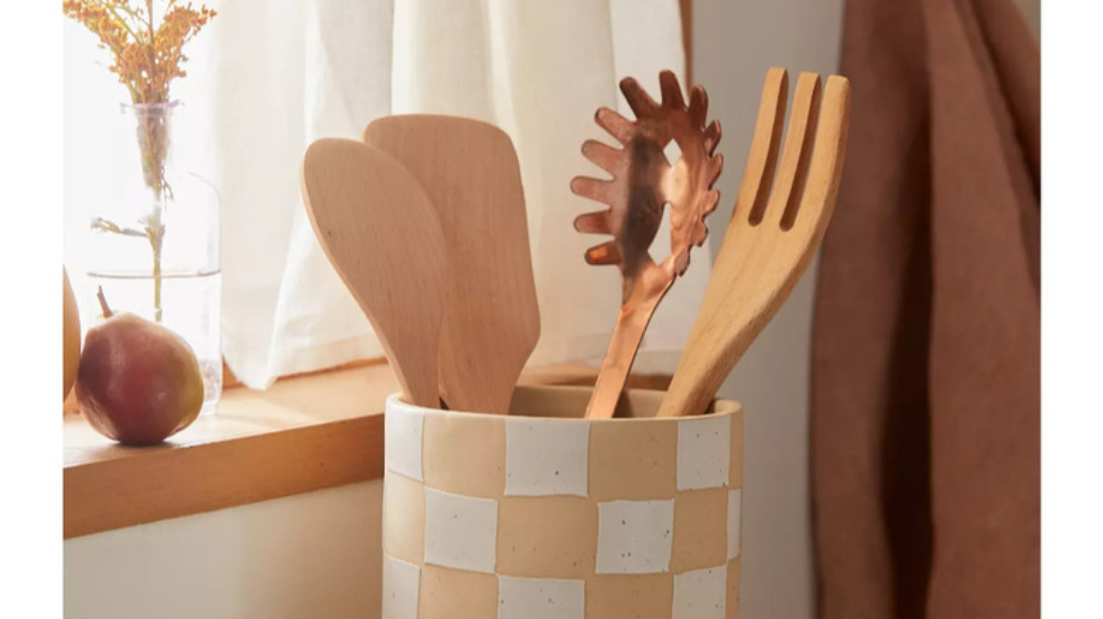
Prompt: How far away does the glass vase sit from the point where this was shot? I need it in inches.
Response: 29.7 inches

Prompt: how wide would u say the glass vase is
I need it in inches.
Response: 2.6 inches

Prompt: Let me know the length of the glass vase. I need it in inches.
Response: 5.7 inches

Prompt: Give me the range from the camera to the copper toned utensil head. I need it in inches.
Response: 29.4 inches

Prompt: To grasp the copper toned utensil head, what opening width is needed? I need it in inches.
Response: 2.3 inches

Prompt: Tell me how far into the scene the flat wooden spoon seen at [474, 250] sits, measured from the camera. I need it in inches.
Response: 29.9 inches

